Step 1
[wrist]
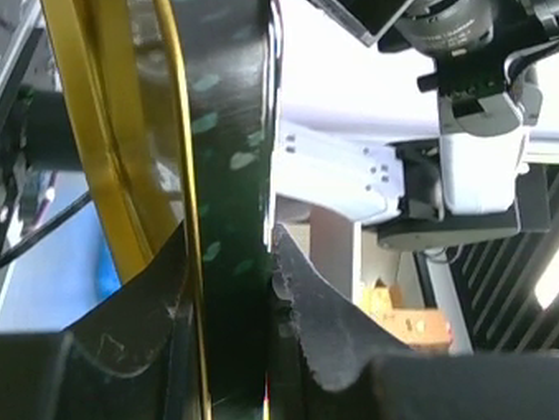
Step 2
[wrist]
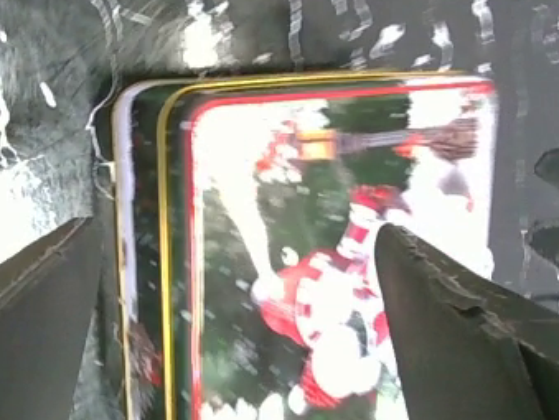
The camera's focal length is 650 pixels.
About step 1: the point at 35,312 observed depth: 55.5 centimetres
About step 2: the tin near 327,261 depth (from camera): 26.2 centimetres
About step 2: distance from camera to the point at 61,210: 25.5 centimetres
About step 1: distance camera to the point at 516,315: 357.8 centimetres
